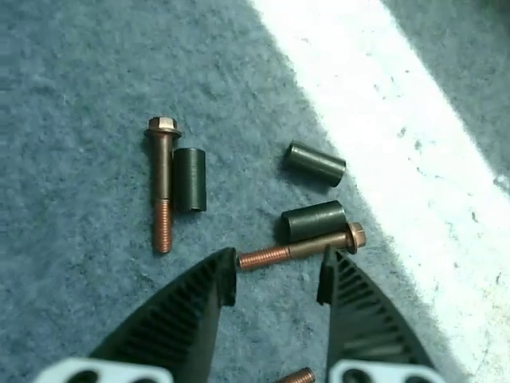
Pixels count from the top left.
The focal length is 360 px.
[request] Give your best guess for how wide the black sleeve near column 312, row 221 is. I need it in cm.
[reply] 1.8 cm
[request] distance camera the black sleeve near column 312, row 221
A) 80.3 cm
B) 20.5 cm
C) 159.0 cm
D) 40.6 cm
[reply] B
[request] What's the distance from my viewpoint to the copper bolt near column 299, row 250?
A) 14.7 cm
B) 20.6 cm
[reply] B
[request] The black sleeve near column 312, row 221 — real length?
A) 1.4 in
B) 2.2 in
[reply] A
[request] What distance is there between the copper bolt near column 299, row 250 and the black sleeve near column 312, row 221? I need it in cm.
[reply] 1.8 cm
